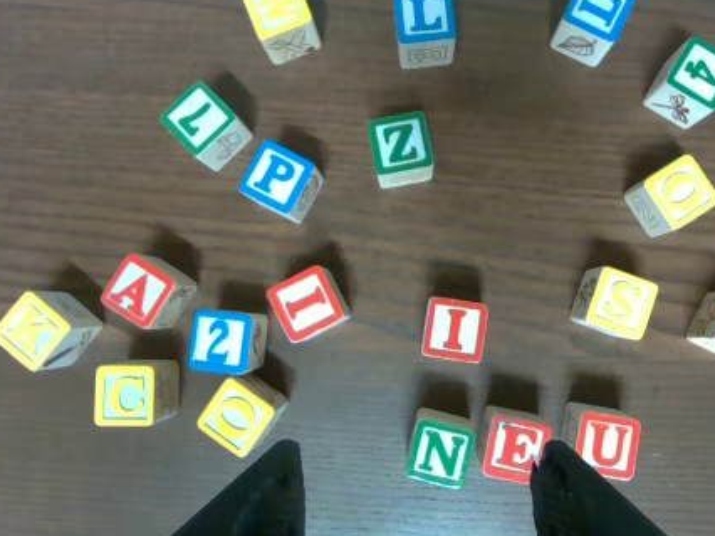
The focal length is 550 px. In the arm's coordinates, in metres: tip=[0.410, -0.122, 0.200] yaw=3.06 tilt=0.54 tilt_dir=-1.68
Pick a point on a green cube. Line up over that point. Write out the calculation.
Green cube: pixel (401, 147)
Going straight down, the gripper lands at: (404, 373)
Offset right in the image ≈ -0.004 m
Offset up in the image ≈ 0.117 m
Image right, in the arm's axes = (cos(yaw), sin(yaw)) = (cos(3.06), sin(3.06)) = (-0.997, 0.082)
Image up, in the arm's axes = (-sin(yaw), cos(yaw)) = (-0.082, -0.997)
Move = offset right × image right + offset up × image up = -0.004 × (-0.997, 0.082) + 0.117 × (-0.082, -0.997) = (-0.006, -0.117) m
Goal = tip + move = (0.410, -0.122) + (-0.006, -0.117) = (0.404, -0.239) m
Length of the move = √((-0.006)² + (-0.117)²) = 0.117 m
Lined up before moving (within 0.02 m)? 0.117 ≥ 0.02, so no
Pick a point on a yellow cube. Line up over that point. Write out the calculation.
Yellow cube: pixel (245, 407)
Going straight down, the gripper lands at: (404, 373)
Offset right in the image ≈ -0.079 m
Offset up in the image ≈ -0.014 m
Image right, in the arm's axes = (cos(yaw), sin(yaw)) = (cos(3.06), sin(3.06)) = (-0.997, 0.082)
Image up, in the arm's axes = (-sin(yaw), cos(yaw)) = (-0.082, -0.997)
Move = offset right × image right + offset up × image up = -0.079 × (-0.997, 0.082) + (-0.014) × (-0.082, -0.997) = (0.080, 0.007) m
Goal = tip + move = (0.410, -0.122) + (0.080, 0.007) = (0.490, -0.115) m
Length of the move = √(0.080² + 0.007²) = 0.080 m
Lined up before moving (within 0.02 m)? 0.080 ≥ 0.02, so no
